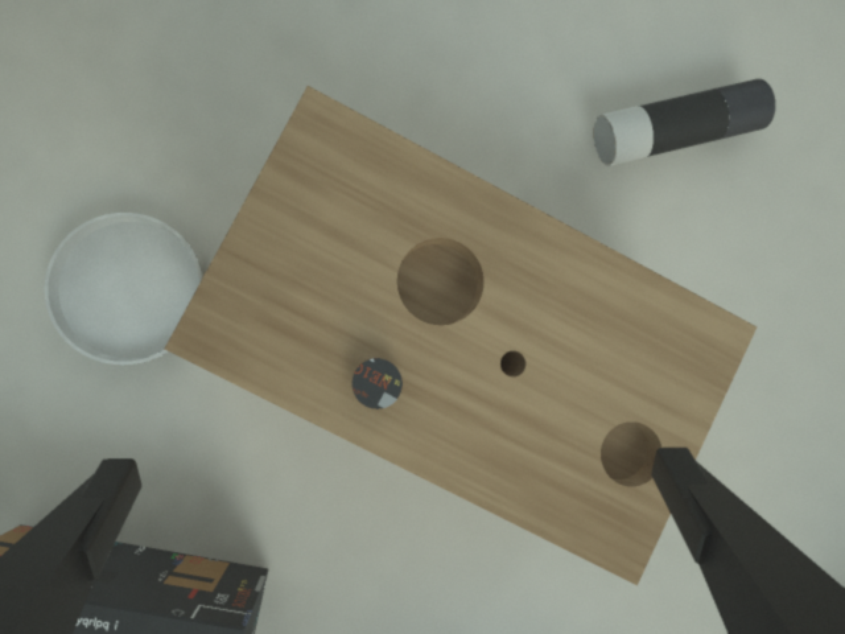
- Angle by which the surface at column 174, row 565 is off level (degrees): 90°
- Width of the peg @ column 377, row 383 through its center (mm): 14 mm
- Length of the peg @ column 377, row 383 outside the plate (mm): 6 mm
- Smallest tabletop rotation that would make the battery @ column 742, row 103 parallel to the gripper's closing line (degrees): 14°
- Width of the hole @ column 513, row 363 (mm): 8 mm
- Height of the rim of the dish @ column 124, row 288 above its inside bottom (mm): 7 mm
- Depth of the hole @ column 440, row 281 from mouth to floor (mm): 12 mm
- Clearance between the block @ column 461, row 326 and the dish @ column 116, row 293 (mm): 12 mm
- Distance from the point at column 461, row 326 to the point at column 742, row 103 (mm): 164 mm
